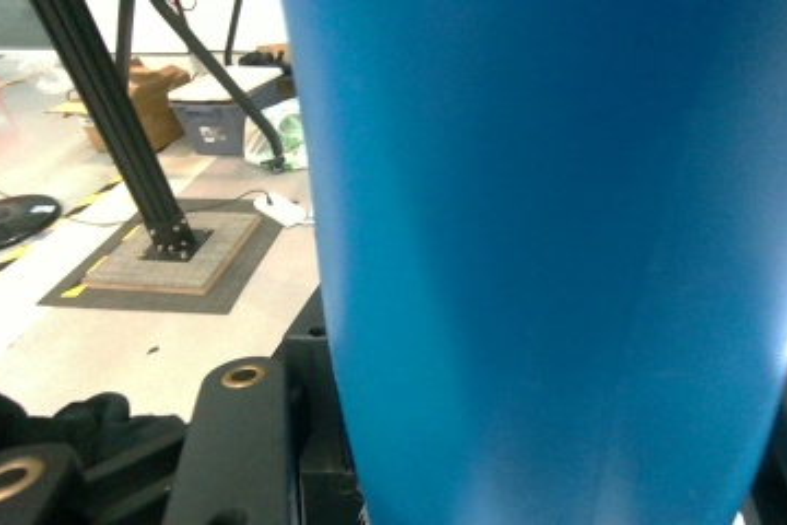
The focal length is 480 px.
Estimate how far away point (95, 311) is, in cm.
142.9
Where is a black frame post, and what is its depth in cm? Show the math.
Pixel: (121, 121)
Opposite edges: (98, 135), (137, 116)
Size in pixels = sqrt((137 - 98)^2 + (135 - 116)^2) = 43 px
Actual size ≈ 12.0 cm
Depth = focal length * actual size / size in pixels = 480 * 12.0 / 43 = 134.0 cm
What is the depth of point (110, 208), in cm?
194.4
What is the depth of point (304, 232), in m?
1.724
